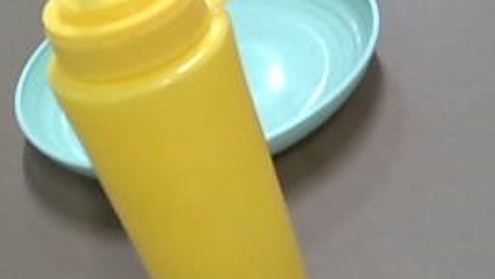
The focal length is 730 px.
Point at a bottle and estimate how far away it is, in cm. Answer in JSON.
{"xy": [146, 75], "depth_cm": 16.2}
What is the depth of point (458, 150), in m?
0.320
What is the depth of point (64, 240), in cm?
33.0
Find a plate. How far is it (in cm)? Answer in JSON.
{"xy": [305, 29], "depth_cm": 41.1}
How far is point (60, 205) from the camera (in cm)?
34.9
